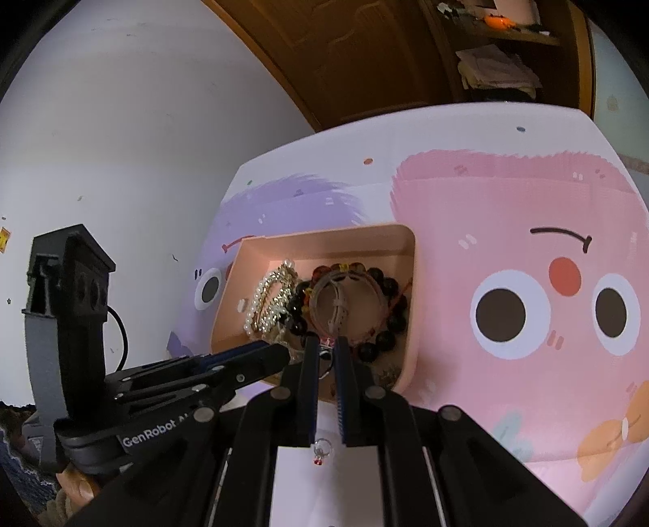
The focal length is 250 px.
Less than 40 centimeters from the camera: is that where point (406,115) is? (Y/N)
Y
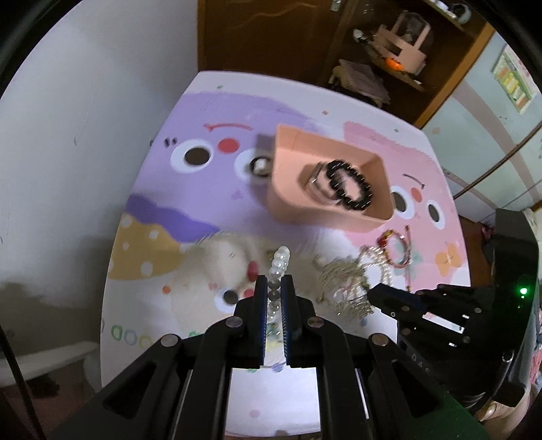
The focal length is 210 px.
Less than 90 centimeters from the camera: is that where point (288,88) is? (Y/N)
Y
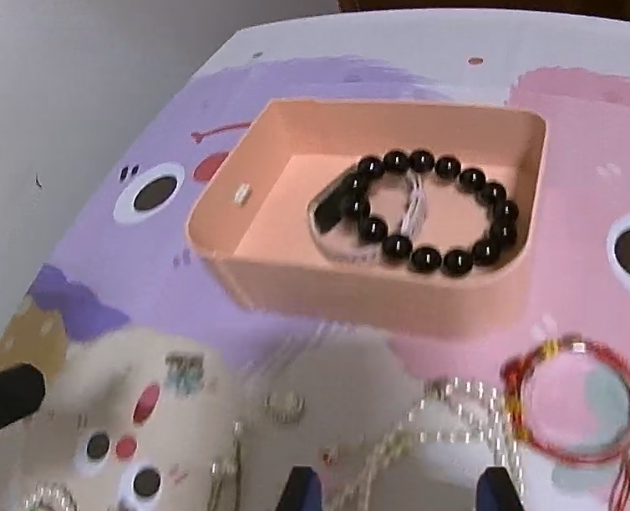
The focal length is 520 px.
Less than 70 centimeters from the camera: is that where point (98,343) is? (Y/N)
Y
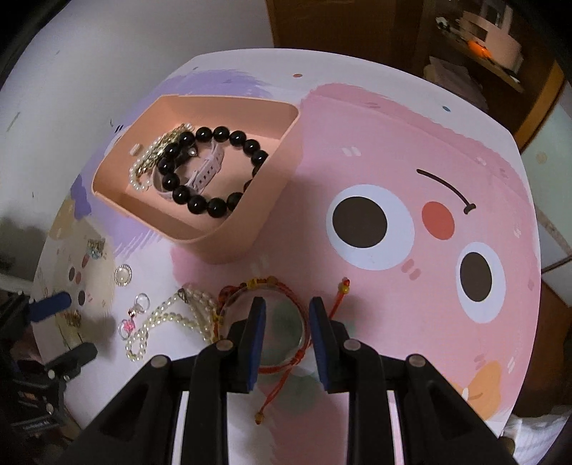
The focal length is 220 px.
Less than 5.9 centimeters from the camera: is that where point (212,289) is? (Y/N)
N
